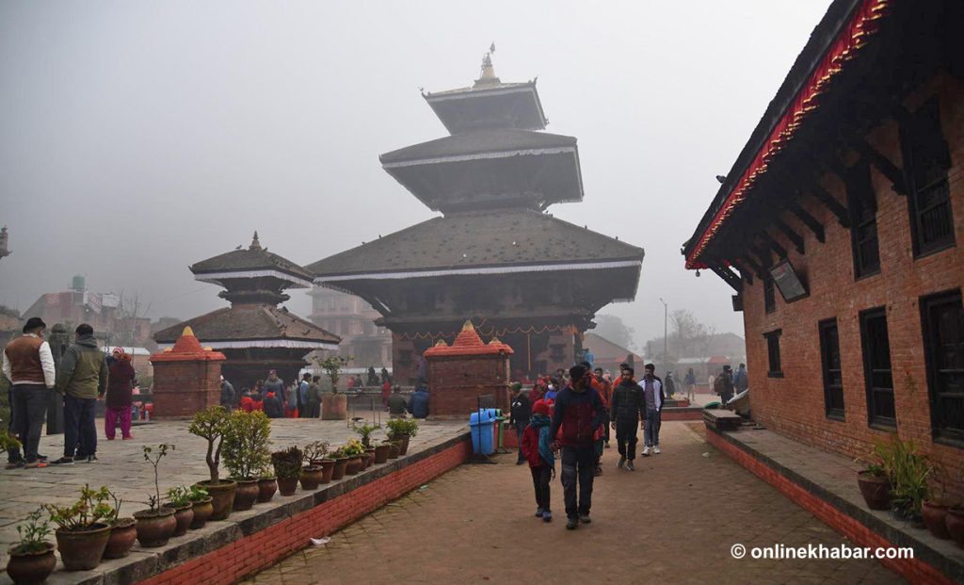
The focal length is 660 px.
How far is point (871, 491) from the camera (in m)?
5.621
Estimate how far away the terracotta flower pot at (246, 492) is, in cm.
571.5
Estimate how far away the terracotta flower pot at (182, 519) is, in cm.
483.2
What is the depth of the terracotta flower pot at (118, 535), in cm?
426.6
